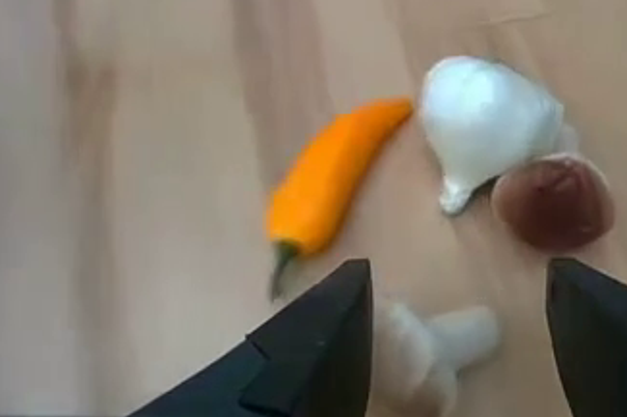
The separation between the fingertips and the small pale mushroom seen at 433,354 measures 0.02m.
